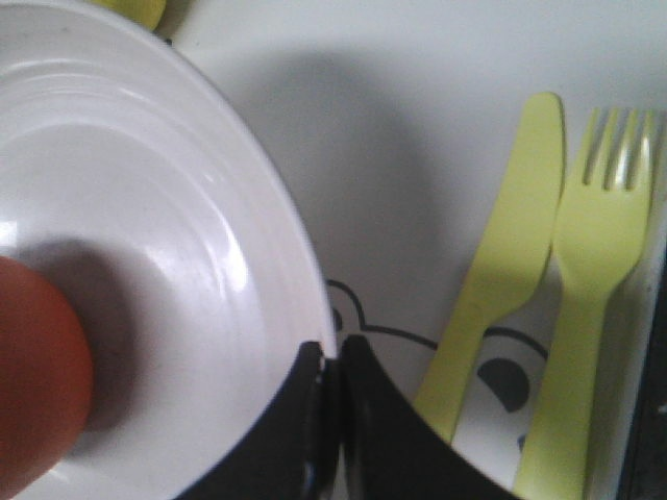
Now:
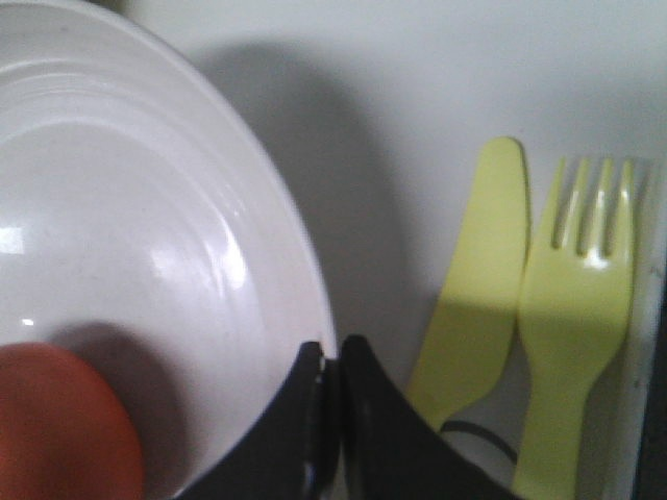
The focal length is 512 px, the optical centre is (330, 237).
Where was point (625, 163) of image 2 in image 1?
[647, 113]
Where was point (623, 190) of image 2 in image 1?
[645, 135]
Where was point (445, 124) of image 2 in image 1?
[492, 82]
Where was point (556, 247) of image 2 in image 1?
[586, 184]
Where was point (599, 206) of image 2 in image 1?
[624, 149]
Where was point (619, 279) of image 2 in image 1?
[638, 208]
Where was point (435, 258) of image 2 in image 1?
[481, 197]
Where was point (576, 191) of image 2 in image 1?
[605, 137]
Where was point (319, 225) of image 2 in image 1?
[378, 171]
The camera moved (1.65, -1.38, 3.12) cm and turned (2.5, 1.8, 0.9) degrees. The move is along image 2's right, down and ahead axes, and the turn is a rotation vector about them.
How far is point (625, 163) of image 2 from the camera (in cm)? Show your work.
Match in image 1: (647, 113)
Lens distortion: small
With the camera's turn undone = (647, 113) rotated by (-2.5, -1.8, -0.9) degrees = (621, 134)
Parallax in y = 134 - 163 = -29 px
Pixels from centre = 134 - 237 = -103 px
Depth = (focal length × move down - pixels from centre × move ahead) / parallax = (512 × (-1.38) - (-103) × 3.12) / (-29) = (-706.56 - (-321.36)) / (-29) = -385.2 / (-29) = 13.3 cm
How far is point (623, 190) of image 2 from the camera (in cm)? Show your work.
Match in image 1: (645, 135)
Lens distortion: small
With the camera's turn undone = (645, 135) rotated by (-2.5, -1.8, -0.9) degrees = (619, 155)
Parallax in y = 155 - 190 = -35 px
Pixels from centre = 155 - 237 = -82 px
Depth = (focal length × move down - pixels from centre × move ahead) / parallax = (512 × (-1.38) - (-82) × 3.12) / (-35) = (-706.56 - (-255.84)) / (-35) = -450.72 / (-35) = 12.9 cm
